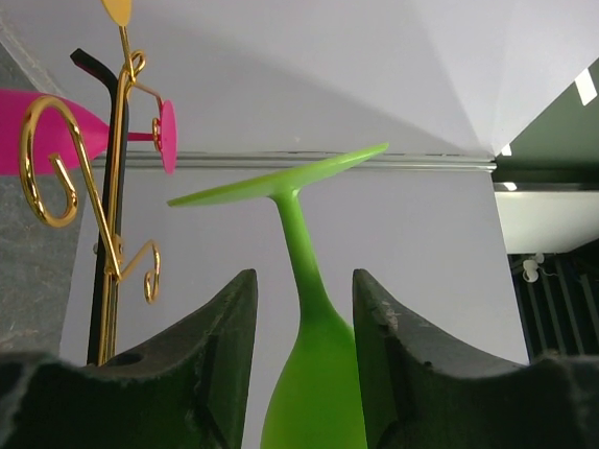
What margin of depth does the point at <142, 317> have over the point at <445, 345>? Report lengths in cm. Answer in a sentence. Compared with the point at <445, 345>, the point at <142, 317> is farther from the lens by 73.1 cm.
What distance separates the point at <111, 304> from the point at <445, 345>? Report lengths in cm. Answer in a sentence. Taking depth into account, the point at <111, 304> and the point at <445, 345> are 22.4 cm apart.
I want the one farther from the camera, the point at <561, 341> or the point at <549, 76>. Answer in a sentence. In terms of distance to the camera, between the point at <561, 341> and the point at <549, 76> the larger belongs to the point at <561, 341>.
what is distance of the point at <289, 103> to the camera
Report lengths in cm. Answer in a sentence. The range from the camera to the point at <289, 103> is 76.4 cm.
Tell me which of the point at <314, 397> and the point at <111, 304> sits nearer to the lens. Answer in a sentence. Comparing the point at <314, 397> with the point at <111, 304>, the nearer to the camera is the point at <314, 397>.
